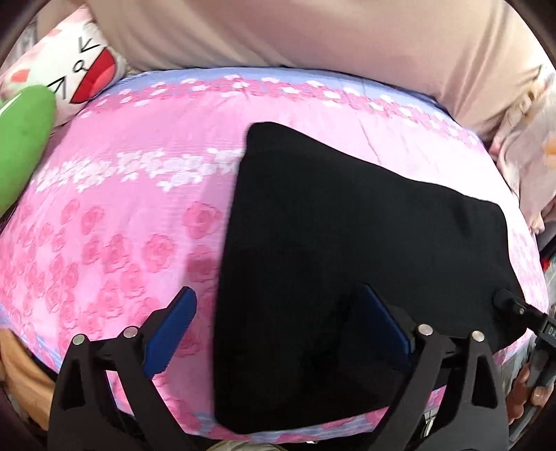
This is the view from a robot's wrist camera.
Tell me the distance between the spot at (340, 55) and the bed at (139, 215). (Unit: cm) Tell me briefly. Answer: The real-world distance between the spot at (340, 55) and the bed at (139, 215) is approximately 51.6 centimetres.
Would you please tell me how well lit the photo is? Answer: Brightly and fairly evenly lit
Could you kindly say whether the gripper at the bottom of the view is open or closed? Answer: It is open
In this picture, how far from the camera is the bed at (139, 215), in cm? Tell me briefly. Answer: The camera sees the bed at (139, 215) at a depth of 17.9 centimetres.
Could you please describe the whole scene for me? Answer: A black cloth is spread over a bed covered with a pink floral sheet, and a gripper with two dark jaws reaches in from the bottom of the view. A green cushion and a white one with a face and a red patch sit at the left, with beige fabric along the back. Part of another mechanical device and a person's fingers can be seen at the right edge.
